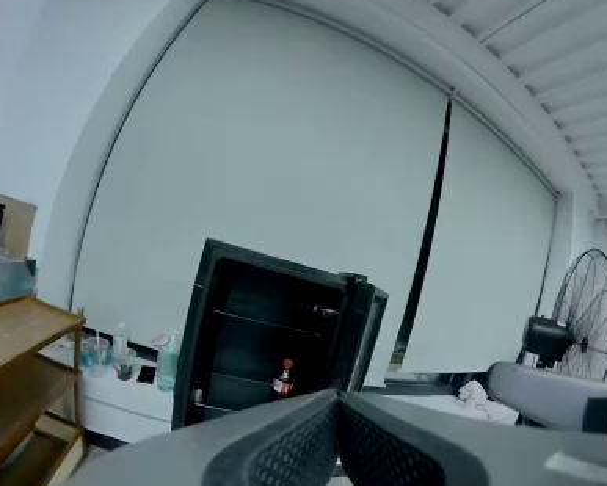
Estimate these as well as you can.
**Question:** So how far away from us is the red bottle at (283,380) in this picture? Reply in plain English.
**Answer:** From the viewpoint of this photo, the red bottle at (283,380) is 637 mm away.

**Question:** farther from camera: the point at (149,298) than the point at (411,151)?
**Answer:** no

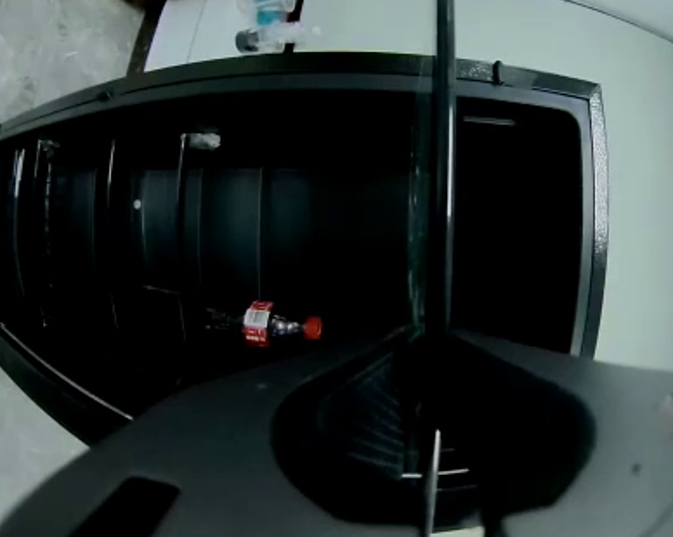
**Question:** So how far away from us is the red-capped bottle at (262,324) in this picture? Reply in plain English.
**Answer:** From the viewpoint of this photo, the red-capped bottle at (262,324) is 353 mm away.

